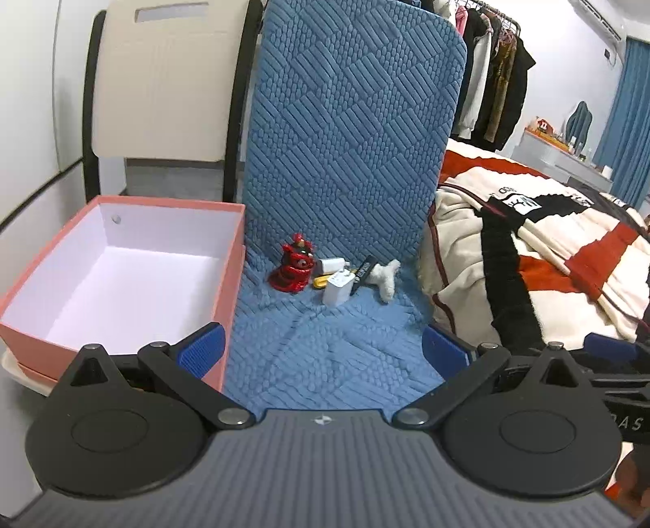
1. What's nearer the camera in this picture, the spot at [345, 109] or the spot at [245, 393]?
spot at [245, 393]
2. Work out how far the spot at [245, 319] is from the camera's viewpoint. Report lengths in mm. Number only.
472
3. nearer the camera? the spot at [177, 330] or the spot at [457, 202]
spot at [177, 330]
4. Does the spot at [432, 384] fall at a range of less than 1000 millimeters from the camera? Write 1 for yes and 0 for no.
1
